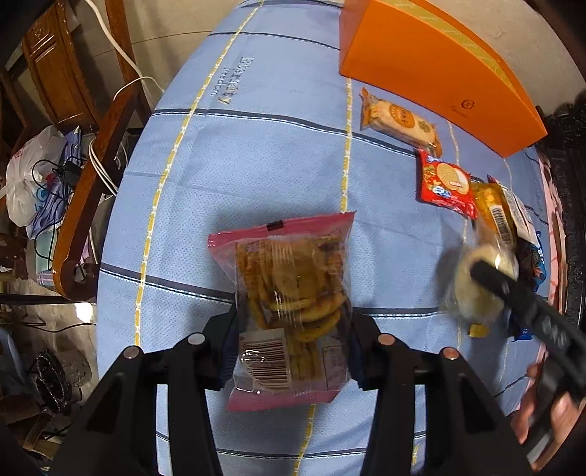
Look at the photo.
what's the real distance the spot at pixel column 125, row 306 to the table at column 278, row 153
=> approx. 0.189 meters
Verify: the table at column 278, row 153 has smaller depth from the camera than the spot at pixel column 219, row 358.
=> no
Depth of the spot at pixel column 418, row 358 from the viewer?
=> approx. 0.067 meters
Between the spot at pixel column 250, row 199 and the spot at pixel column 219, row 358, what's the distance?
=> approx. 0.130 meters
What is the distance between the camera and the spot at pixel column 429, row 283?
=> approx. 0.185 meters
Any idea how far the spot at pixel column 418, row 358 is from the spot at pixel column 223, row 198?
=> approx. 0.168 meters
Please determine how far apart the spot at pixel column 290, row 272 and the spot at pixel column 429, row 283 are.
=> approx. 0.160 meters
